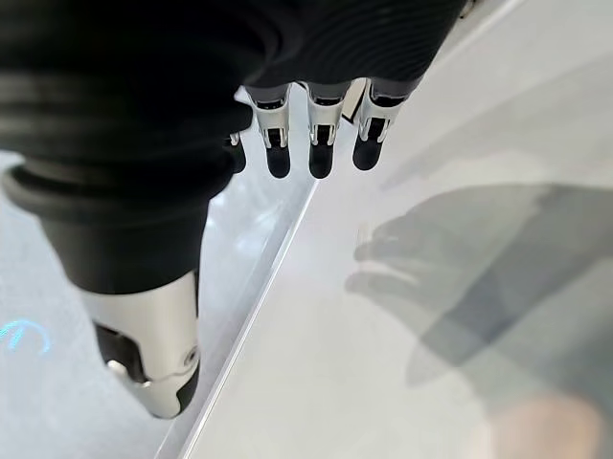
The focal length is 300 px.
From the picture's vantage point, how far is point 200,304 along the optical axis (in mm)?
374

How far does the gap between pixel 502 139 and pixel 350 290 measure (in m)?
0.11

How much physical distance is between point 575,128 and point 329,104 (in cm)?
9.0

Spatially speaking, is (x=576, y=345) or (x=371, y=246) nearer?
(x=576, y=345)

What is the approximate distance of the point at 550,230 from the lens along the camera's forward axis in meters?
0.10

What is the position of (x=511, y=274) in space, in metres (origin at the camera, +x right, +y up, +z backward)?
(0.075, -0.010, -0.103)

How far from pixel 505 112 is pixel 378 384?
0.14 metres

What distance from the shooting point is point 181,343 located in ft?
0.22

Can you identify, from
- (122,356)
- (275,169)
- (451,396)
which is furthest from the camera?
(275,169)

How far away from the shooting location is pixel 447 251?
133 millimetres

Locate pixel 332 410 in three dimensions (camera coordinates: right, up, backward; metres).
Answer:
(0.021, -0.085, -0.156)

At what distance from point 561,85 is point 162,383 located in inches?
6.83

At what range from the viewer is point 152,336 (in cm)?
6.3

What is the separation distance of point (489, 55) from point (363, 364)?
183mm

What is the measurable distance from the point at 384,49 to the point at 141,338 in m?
0.09

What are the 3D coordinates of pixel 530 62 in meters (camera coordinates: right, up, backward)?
(0.111, 0.085, -0.139)

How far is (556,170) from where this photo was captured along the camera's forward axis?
10.5 cm

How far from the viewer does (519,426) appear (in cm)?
8.3

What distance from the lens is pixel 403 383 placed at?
4.89 inches

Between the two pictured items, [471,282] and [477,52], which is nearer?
[471,282]

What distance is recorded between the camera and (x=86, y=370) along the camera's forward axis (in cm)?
31.9

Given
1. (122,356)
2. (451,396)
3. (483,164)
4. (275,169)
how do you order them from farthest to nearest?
(275,169) > (483,164) > (451,396) > (122,356)

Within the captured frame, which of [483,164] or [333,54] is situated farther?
[483,164]
